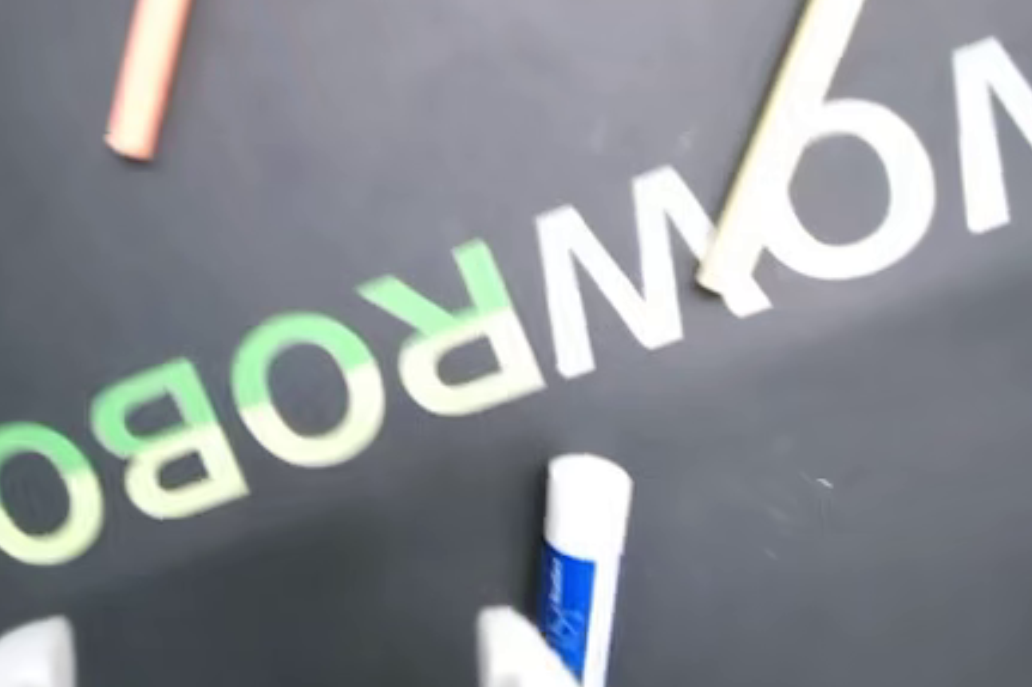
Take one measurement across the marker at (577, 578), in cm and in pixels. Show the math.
Real size ≈ 1.7 cm
Edge pixels: (541, 575), (615, 582)
Size in the image = sqrt((615 - 541)^2 + (582 - 575)^2) = 74 px
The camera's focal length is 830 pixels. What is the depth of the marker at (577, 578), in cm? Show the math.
Depth = focal length * real size / size in the image = 830 * 1.7 / 74 = 19.1 cm
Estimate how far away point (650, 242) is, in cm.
19.5
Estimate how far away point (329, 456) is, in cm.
21.5
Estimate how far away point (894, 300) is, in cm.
19.0
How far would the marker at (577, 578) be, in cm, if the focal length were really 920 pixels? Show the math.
Depth = focal length * real size / size in the image = 920 * 1.7 / 74 = 21.1 cm
